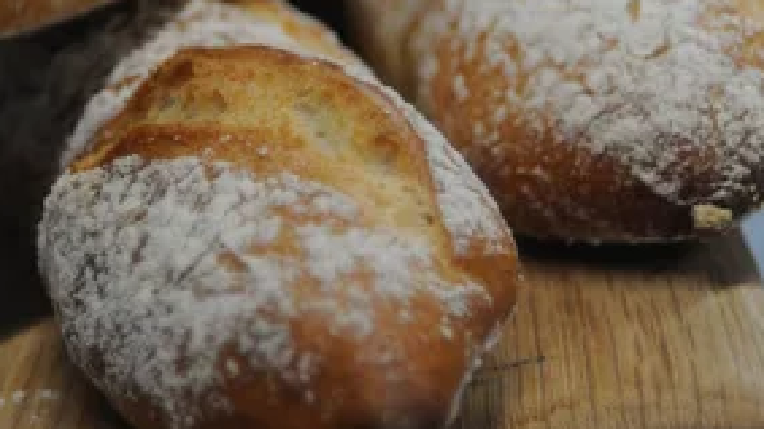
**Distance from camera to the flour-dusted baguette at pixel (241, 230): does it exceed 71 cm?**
No.

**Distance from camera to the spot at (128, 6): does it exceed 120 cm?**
No.

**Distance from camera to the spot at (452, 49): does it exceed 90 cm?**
No.

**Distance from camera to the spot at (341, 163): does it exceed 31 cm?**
Yes.

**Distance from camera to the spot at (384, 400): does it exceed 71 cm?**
No.

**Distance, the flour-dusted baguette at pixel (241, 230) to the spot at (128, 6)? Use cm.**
Roughly 11.1 cm.

